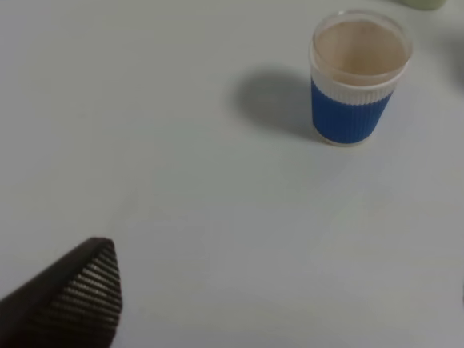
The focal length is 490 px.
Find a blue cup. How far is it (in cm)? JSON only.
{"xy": [358, 67], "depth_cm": 23.1}
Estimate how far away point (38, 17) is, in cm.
32.3
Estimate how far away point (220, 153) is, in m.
0.265
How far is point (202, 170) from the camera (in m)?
0.259
